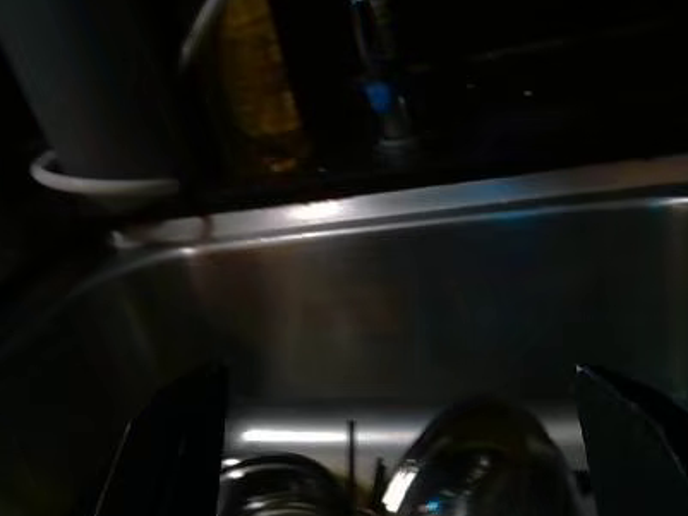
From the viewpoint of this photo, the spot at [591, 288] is 0.453 m away.
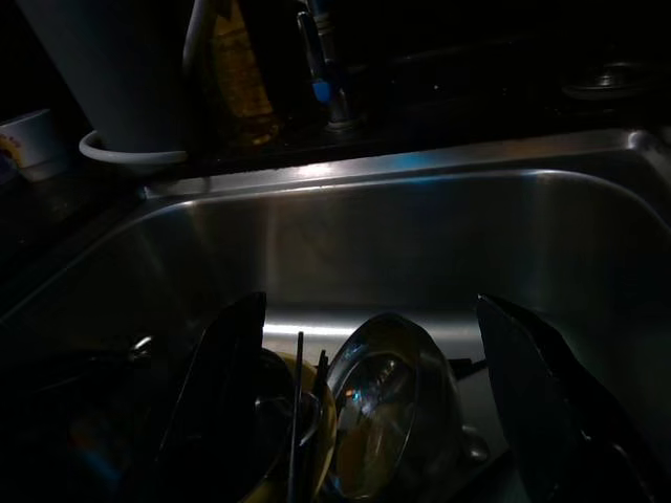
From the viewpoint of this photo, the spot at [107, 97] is 0.425 m away.
